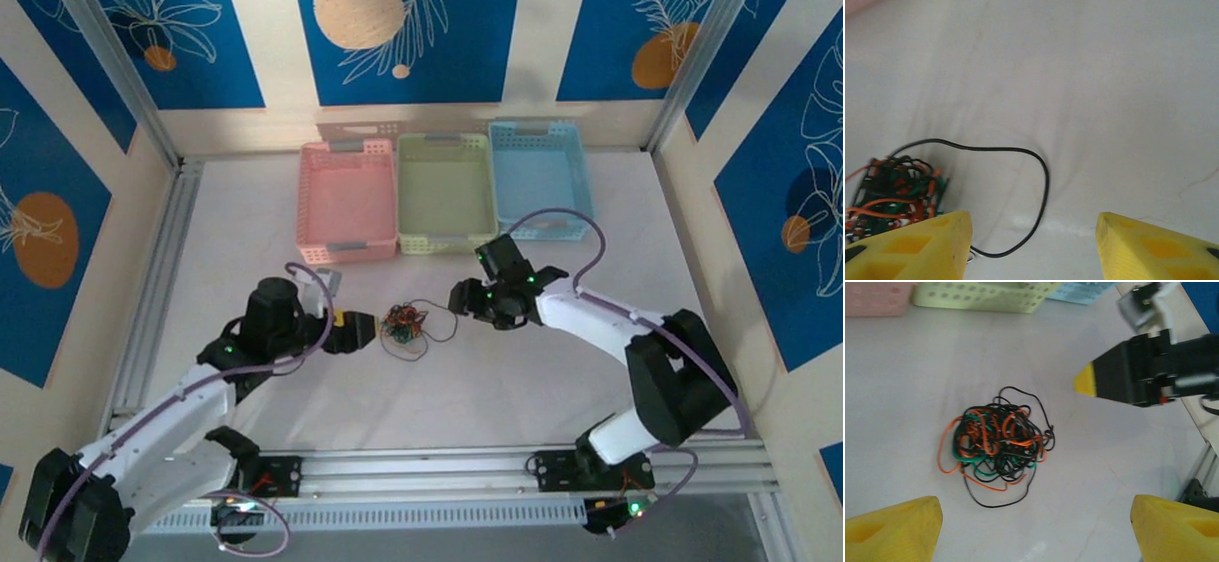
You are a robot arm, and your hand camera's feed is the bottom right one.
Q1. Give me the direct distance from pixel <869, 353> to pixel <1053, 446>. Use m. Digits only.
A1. 0.223

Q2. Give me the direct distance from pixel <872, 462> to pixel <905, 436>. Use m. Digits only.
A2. 0.033

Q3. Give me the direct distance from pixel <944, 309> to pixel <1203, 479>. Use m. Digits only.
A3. 0.633

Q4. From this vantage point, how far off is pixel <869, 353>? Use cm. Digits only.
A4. 21.4

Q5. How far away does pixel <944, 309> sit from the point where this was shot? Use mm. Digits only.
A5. 283

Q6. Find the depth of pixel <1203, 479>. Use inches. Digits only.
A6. 21.0

